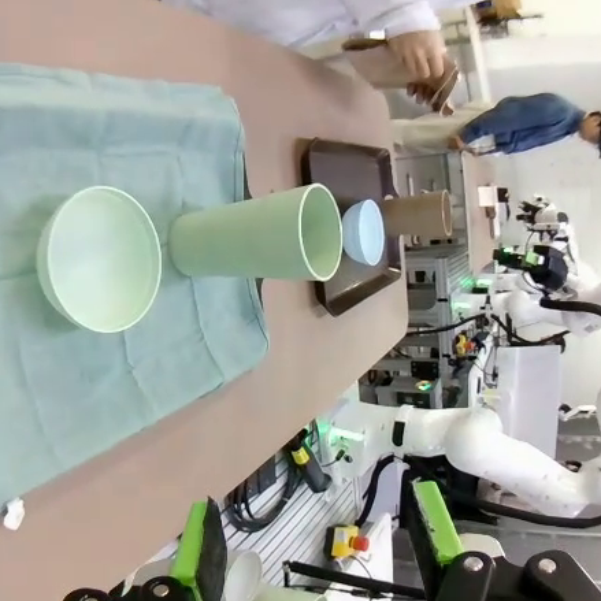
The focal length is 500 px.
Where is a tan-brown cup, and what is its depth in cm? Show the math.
Pixel: (416, 214)
Endpoints: (414, 196), (420, 235)
Size in the image = √((420 − 414)² + (235 − 196)²) = 39 px
Actual size ≈ 7.5 cm
Distance = focal length × actual size ÷ size in the image = 500 × 7.5 ÷ 39 = 96.2 cm
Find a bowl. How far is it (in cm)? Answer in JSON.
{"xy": [99, 253], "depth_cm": 41.3}
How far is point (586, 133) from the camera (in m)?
2.082
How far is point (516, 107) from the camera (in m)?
2.206
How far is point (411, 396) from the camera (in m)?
3.447
